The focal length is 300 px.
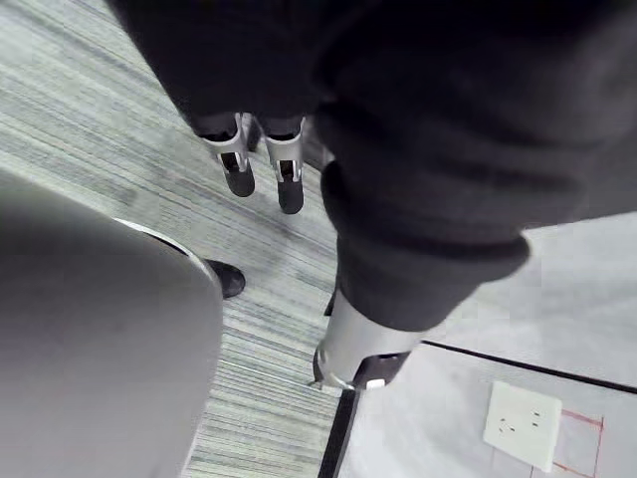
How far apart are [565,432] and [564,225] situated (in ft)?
0.837

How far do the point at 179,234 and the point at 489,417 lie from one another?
0.564 meters

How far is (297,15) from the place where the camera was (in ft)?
0.222

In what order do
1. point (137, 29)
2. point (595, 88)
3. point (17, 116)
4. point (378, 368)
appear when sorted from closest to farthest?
point (595, 88)
point (137, 29)
point (378, 368)
point (17, 116)

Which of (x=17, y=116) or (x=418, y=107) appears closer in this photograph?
(x=418, y=107)

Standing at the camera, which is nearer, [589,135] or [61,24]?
[589,135]

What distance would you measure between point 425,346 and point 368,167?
0.523m

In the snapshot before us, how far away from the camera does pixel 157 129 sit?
54.8 centimetres

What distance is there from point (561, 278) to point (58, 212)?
1.599 feet

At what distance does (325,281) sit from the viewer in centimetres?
65.2

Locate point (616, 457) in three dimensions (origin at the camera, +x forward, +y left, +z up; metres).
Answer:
(0.282, -0.277, -0.197)

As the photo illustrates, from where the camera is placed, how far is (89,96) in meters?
0.511

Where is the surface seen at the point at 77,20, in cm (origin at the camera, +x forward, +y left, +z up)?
(51.1, 43.3, 40.1)

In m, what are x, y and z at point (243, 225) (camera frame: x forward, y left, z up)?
(0.592, 0.165, 0.050)

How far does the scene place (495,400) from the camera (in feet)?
1.316

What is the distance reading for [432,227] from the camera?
0.089 metres

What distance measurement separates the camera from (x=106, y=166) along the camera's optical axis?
1.684 feet

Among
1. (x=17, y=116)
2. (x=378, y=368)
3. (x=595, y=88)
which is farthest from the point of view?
(x=17, y=116)

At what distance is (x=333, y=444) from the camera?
631 mm

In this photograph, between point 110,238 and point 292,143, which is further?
point 292,143

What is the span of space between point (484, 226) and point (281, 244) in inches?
21.73

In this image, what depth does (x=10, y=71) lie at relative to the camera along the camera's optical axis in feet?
1.540

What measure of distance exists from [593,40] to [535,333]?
0.434 m
